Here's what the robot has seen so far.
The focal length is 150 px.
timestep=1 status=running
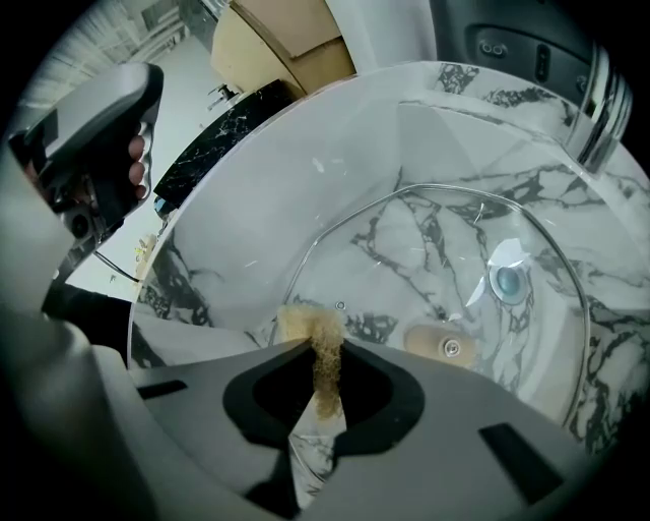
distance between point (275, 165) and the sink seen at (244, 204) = 3 cm.
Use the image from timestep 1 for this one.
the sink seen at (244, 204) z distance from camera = 10 cm.
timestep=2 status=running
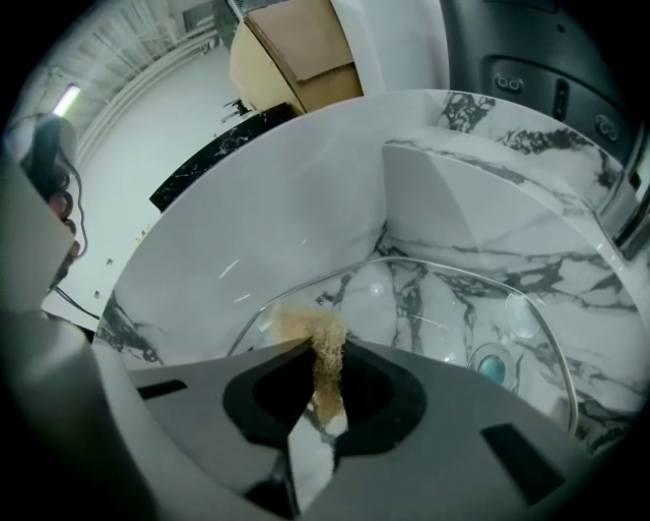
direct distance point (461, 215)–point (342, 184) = 10 cm.
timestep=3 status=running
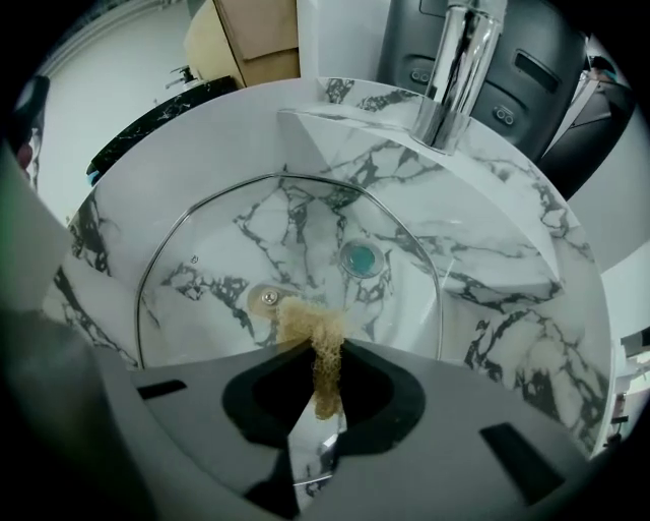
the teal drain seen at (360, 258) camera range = 20 cm.
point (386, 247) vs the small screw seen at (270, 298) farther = Point (386, 247).
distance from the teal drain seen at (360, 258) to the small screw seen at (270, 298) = 12 cm.
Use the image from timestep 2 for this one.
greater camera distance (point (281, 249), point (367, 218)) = Point (367, 218).
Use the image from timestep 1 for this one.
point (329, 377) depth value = 9 cm.
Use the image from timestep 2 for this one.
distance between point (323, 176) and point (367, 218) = 7 cm.
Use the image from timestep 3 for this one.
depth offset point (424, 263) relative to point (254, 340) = 3 cm.
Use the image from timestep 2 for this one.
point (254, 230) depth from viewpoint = 10 cm.
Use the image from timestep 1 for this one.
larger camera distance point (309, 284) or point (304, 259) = Point (309, 284).
